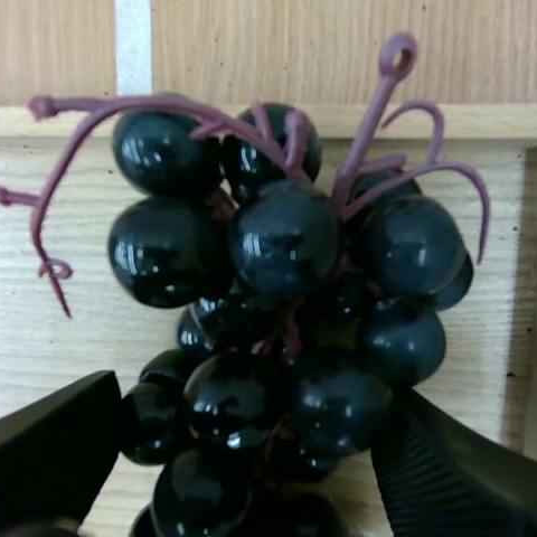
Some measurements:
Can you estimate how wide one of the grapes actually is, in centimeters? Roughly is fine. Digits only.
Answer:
2
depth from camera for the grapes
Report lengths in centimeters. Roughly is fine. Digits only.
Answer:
7
